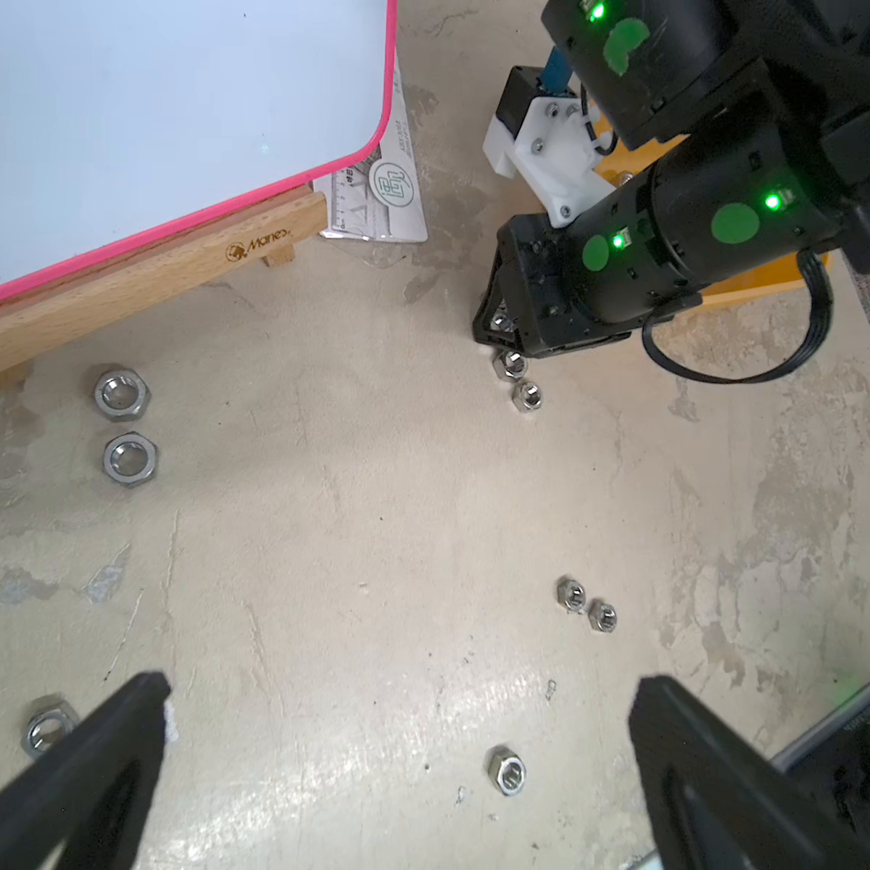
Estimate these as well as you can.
is the wooden stand at column 112, row 294 closer to the camera than the plastic-wrapped card at column 380, row 196 or farther? one word please
closer

To come in line with the gripper, should the plastic-wrapped card at column 380, row 196 be moved right or left in this photo?
right

I need the plastic-wrapped card at column 380, row 196 at the wooden stand at column 112, row 294. Do I move it left or right in the picture?
left

